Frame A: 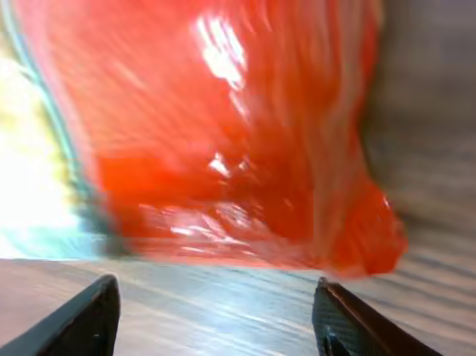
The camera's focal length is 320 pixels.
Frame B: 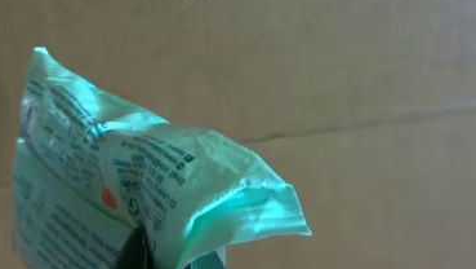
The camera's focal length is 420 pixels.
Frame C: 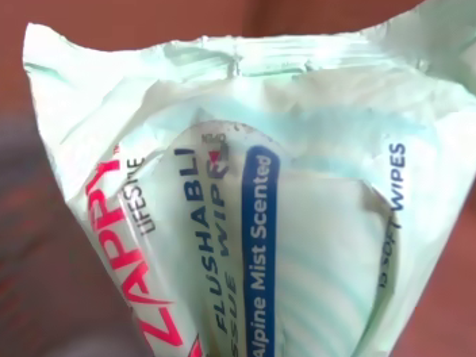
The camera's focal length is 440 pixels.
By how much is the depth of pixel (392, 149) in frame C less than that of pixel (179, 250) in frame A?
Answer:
0.044 m.
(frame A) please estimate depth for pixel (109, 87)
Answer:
0.093 m.
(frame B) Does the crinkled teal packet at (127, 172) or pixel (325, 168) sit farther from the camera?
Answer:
Pixel (325, 168).
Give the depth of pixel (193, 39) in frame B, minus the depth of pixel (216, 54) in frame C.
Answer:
0.145 m.
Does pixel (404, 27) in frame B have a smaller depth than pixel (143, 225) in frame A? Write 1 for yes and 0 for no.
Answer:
0
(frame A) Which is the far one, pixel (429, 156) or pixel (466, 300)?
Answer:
Pixel (466, 300).
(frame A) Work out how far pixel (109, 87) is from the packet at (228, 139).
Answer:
0.039 m.
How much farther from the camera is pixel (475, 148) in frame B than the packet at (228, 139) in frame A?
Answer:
0.189 m.
